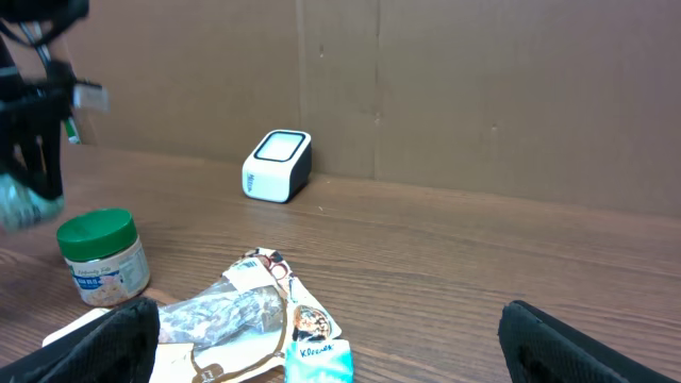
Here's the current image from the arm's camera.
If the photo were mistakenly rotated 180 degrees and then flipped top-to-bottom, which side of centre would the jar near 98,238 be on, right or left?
Right

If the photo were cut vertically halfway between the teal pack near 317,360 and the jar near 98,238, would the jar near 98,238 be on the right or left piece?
Left

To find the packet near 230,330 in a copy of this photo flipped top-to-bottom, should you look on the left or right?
Left

